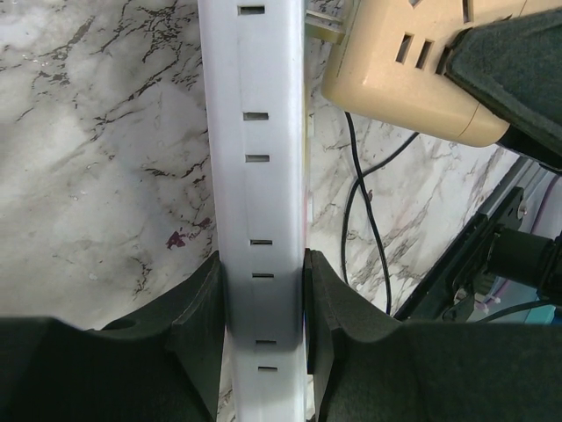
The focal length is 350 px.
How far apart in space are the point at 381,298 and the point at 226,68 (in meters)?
0.26

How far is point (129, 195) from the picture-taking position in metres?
0.15

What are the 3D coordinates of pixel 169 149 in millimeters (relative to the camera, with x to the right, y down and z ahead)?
(-52, -30, 156)

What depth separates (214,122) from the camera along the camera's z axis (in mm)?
107

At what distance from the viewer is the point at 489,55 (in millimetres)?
93

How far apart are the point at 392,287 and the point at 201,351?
25.9cm

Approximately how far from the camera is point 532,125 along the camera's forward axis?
0.10 m

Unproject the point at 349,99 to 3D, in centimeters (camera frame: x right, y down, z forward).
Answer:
(2.1, -3.6, 10.8)

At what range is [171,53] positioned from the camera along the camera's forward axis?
0.15 meters

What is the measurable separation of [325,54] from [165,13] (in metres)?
0.10

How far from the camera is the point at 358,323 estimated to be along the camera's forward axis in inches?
2.90

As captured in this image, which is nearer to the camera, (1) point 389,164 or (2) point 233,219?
(2) point 233,219

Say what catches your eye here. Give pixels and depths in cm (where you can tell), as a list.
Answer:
- cube (408, 66): 10.2 cm
- metal prong (323, 32)

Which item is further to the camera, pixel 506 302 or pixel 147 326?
pixel 506 302

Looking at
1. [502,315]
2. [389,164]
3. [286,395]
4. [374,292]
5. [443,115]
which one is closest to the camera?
[443,115]

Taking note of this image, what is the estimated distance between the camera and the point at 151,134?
15.0 cm

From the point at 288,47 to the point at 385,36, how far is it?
0.093 feet

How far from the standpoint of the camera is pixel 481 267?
427mm
